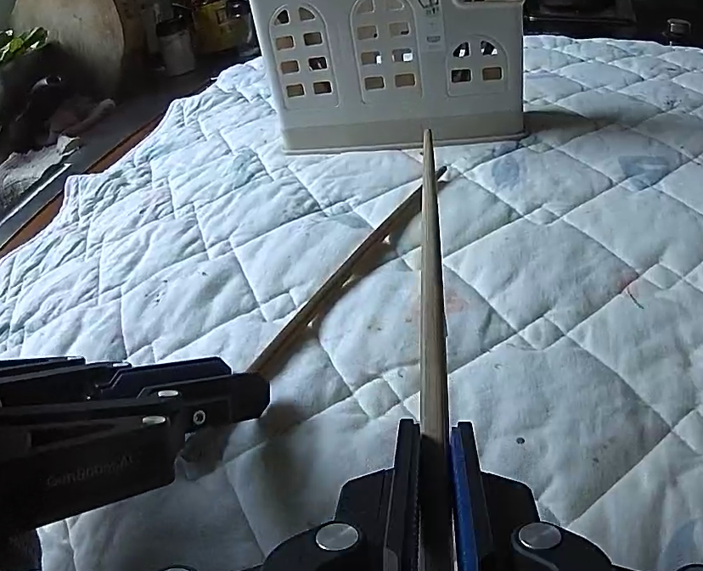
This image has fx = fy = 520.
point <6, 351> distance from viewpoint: 285 mm
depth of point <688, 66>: 467 mm
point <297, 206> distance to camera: 335 mm
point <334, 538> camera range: 78 mm
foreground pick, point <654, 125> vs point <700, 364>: point <700, 364>
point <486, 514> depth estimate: 84 mm
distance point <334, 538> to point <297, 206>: 275 mm
